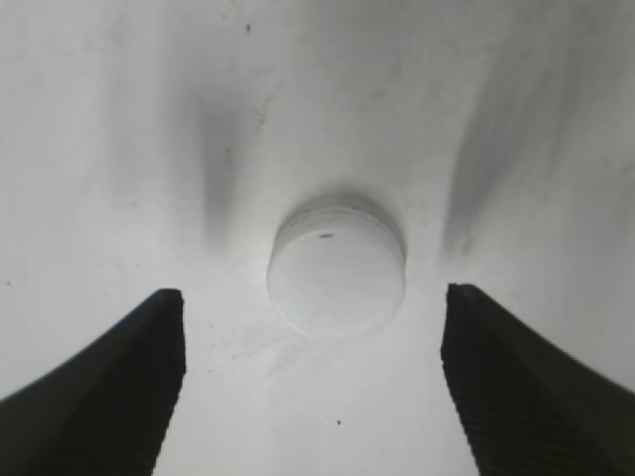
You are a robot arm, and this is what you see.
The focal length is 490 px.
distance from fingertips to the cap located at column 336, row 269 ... 20 millimetres
